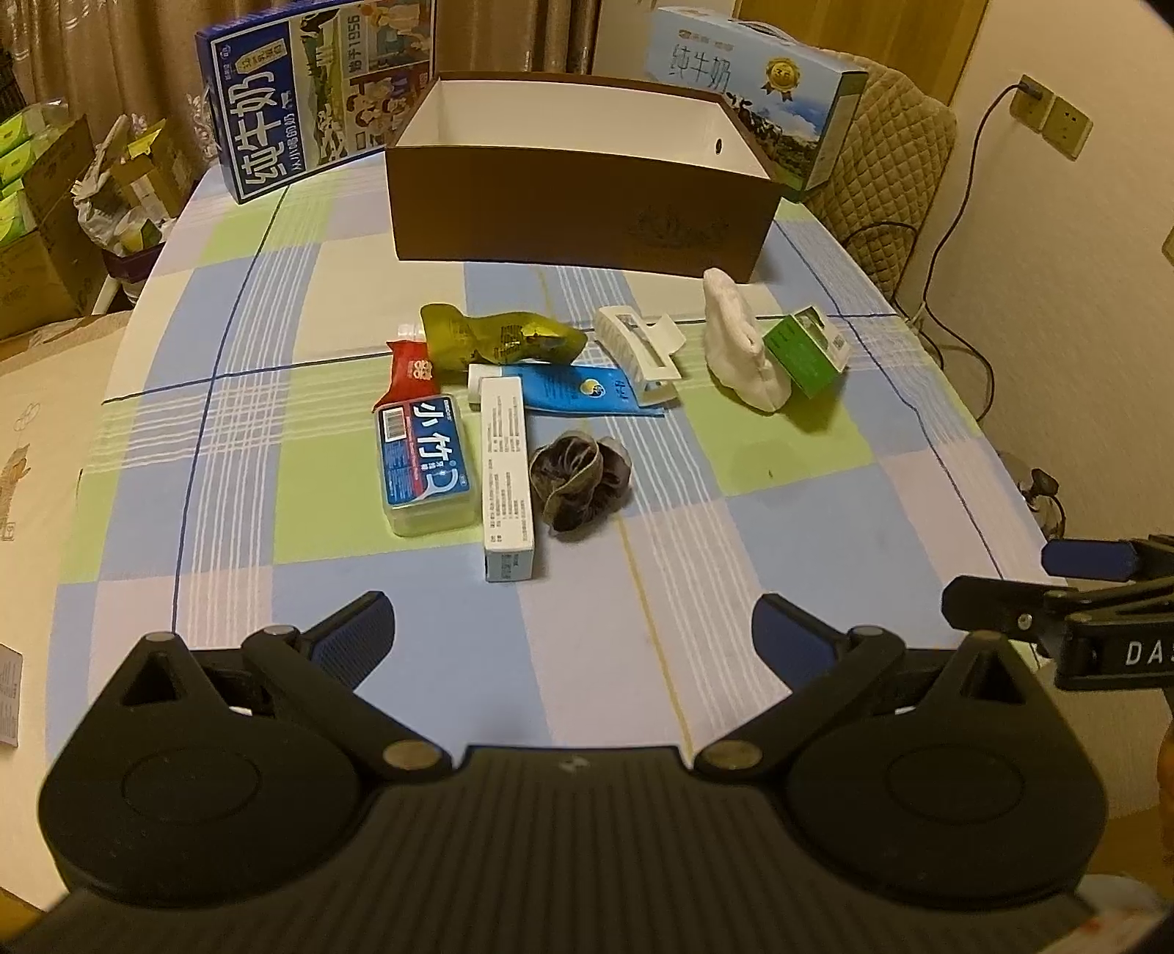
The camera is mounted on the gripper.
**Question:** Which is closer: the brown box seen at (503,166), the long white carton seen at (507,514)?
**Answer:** long white carton

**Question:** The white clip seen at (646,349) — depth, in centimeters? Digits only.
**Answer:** 40.7

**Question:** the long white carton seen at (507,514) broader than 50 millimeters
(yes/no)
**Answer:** No.

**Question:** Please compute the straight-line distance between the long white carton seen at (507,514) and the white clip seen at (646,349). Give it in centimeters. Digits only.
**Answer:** 18.0

